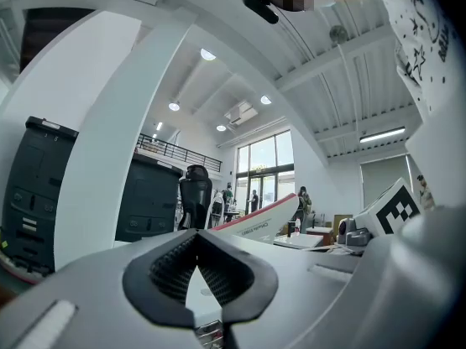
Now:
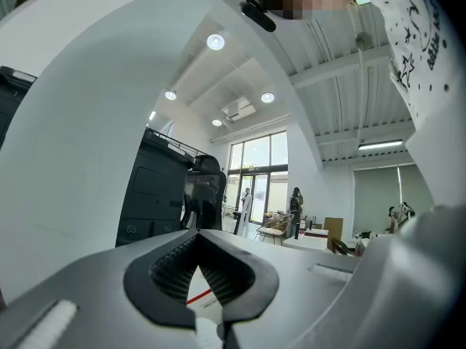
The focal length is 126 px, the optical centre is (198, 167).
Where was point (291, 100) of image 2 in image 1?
[280, 103]
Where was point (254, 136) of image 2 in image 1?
[259, 138]
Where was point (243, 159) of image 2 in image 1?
[251, 162]
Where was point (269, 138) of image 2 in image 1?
[274, 138]
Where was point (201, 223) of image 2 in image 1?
[194, 223]
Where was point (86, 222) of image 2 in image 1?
[103, 206]
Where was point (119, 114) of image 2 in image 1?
[114, 160]
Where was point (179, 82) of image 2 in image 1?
[181, 93]
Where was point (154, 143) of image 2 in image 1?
[147, 162]
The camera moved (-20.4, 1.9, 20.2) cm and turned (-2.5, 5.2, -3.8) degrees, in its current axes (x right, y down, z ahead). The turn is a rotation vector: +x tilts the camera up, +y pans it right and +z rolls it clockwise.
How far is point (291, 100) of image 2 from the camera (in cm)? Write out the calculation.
Match in image 1: (280, 103)
Lens distortion: too large to triangulate
Estimated depth ≈ 150.3 cm
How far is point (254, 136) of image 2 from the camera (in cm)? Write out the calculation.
Match in image 1: (259, 138)
Lens distortion: too large to triangulate
Estimated depth ≈ 634.3 cm
